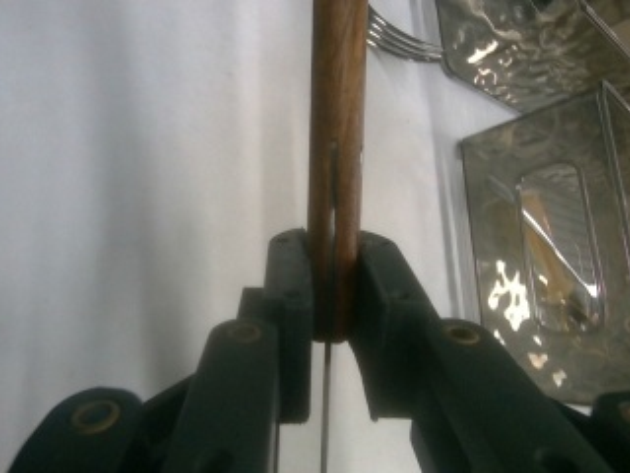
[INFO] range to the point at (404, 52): 235 millimetres
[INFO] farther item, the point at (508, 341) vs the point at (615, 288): the point at (508, 341)
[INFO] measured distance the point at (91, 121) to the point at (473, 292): 209 millimetres
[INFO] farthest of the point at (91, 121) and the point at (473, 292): the point at (473, 292)
